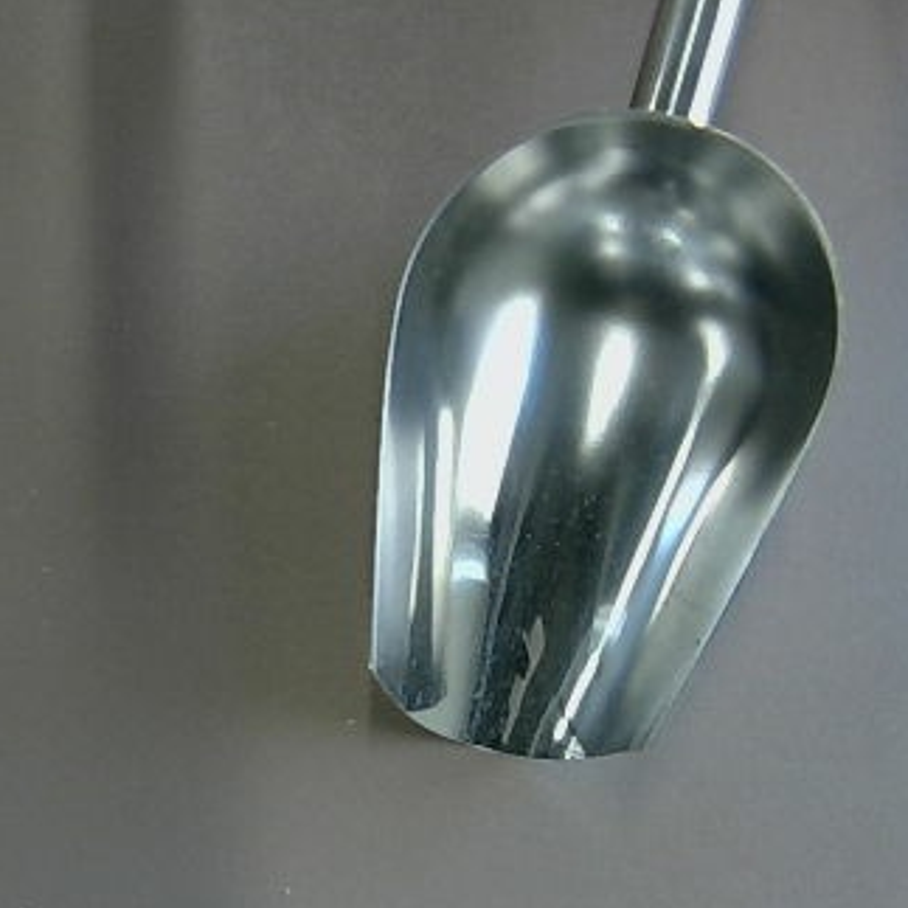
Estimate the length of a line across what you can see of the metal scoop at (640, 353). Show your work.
True size: about 9.8 cm
Edge pixels: (394, 323), (832, 377)
Size in the image = sqrt((832 - 394)^2 + (377 - 323)^2) = 441 px
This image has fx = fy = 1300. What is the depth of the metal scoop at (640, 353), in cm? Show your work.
Depth = focal length * true size / size in the image = 1300 * 9.8 / 441 = 28.9 cm
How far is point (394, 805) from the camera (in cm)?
32.5
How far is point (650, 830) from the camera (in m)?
0.322
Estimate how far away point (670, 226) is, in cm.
29.8
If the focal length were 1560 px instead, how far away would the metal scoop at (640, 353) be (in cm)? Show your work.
Depth = focal length * true size / size in the image = 1560 * 9.8 / 441 = 34.7 cm
